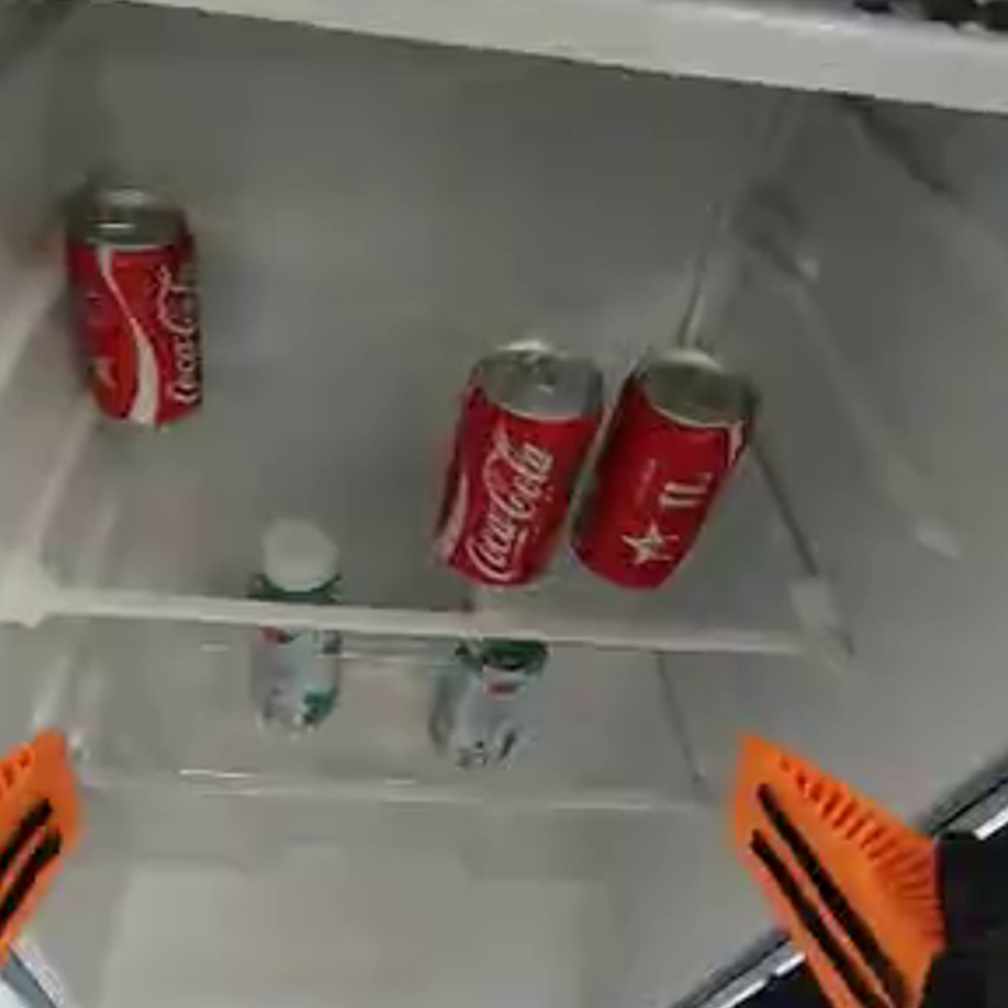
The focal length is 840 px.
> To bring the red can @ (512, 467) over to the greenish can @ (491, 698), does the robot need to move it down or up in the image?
Down
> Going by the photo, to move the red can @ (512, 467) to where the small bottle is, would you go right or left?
Left
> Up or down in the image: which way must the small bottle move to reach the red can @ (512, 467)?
Up
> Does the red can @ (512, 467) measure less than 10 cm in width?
Yep
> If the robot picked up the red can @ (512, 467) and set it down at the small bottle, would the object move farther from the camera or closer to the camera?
Farther
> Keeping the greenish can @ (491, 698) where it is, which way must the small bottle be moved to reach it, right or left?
Right
